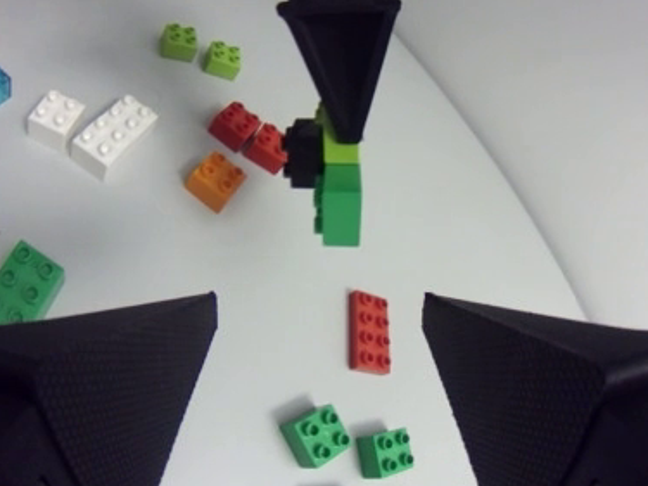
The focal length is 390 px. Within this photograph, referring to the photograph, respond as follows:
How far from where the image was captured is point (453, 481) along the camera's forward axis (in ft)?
0.90

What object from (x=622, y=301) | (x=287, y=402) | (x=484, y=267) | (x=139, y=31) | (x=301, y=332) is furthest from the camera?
(x=622, y=301)

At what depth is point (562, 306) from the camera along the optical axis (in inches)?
21.57

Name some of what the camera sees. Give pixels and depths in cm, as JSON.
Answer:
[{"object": "flat red plate", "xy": [368, 331], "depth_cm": 28.9}]

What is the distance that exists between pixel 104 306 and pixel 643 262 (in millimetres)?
754

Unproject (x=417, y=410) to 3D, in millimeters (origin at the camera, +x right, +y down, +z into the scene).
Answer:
(74, 136, 291)

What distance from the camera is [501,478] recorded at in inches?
2.74

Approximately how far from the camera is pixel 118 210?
0.751 ft

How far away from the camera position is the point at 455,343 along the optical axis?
0.09 meters

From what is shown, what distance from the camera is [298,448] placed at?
0.21 m

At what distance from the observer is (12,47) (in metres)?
0.22

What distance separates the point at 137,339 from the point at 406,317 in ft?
0.95

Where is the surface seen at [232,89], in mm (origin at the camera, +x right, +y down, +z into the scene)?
(-88, -145, 346)

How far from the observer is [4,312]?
0.473 ft

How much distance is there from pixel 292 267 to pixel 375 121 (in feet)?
0.85

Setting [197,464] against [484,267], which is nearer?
[197,464]

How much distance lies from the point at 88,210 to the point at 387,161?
323mm

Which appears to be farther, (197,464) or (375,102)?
(375,102)
